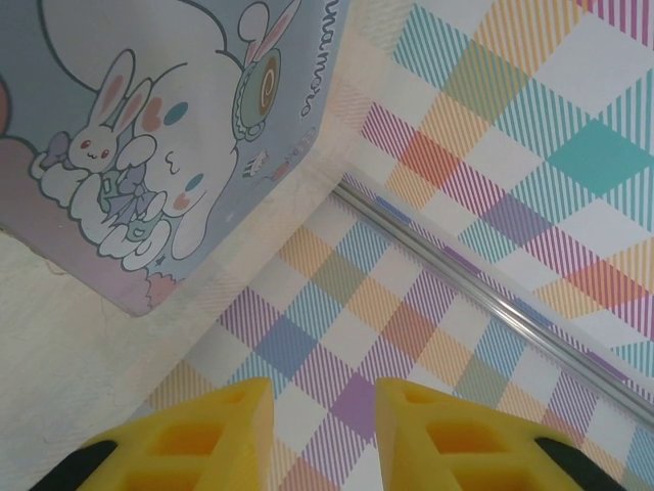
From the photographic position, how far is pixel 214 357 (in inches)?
28.32

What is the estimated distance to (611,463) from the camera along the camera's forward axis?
776 millimetres

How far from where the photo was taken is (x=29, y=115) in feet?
0.23

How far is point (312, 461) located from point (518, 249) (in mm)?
519

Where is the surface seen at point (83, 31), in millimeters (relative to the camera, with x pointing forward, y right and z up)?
(67, -40, 36)

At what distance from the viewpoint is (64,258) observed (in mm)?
102

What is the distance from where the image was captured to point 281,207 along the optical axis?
22.35 inches

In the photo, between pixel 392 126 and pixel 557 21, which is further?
pixel 392 126

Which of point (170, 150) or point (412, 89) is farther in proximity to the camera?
point (412, 89)

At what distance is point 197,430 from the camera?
0.07m

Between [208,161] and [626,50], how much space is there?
0.48m

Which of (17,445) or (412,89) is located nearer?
(17,445)

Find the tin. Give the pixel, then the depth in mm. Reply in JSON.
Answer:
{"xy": [153, 132], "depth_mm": 99}

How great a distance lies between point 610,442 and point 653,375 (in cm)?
16.0

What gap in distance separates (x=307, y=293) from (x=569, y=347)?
556 millimetres

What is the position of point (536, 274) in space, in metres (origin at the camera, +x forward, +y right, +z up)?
(0.735, 0.398, -0.051)

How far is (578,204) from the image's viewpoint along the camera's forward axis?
1.885 ft

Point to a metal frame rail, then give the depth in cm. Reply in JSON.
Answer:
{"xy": [491, 297], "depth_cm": 84.3}

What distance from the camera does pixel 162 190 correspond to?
0.12 metres
